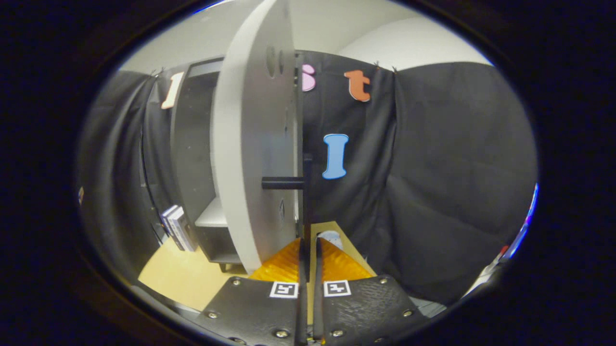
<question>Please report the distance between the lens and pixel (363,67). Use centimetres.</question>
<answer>77.6 cm</answer>
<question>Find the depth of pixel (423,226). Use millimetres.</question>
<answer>712 mm</answer>
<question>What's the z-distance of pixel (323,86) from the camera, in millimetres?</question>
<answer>797 mm</answer>
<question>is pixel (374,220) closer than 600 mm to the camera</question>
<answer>no</answer>
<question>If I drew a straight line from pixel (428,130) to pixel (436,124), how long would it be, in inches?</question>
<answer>2.9 in</answer>
